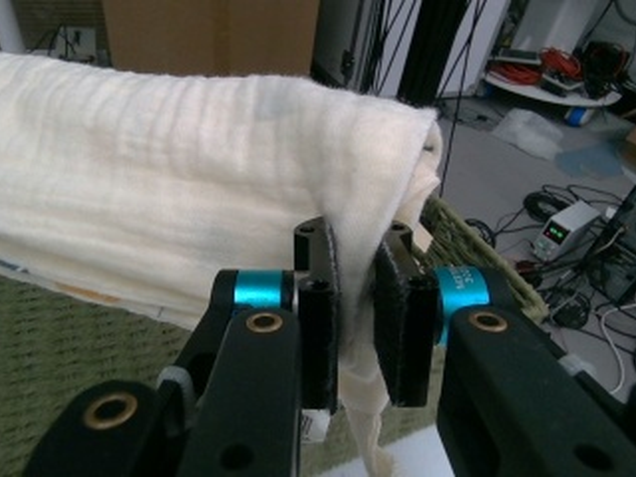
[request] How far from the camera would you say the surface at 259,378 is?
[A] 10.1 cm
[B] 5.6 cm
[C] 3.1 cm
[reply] B
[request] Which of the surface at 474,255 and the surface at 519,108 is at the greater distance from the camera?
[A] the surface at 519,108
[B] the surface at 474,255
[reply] A
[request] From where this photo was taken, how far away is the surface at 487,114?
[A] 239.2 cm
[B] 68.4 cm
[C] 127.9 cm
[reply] A
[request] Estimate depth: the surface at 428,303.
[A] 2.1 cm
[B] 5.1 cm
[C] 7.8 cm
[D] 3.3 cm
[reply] C
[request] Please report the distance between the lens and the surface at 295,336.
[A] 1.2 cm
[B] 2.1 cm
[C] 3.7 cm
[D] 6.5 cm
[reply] D
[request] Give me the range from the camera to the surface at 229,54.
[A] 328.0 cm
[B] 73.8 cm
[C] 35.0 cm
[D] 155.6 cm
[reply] D
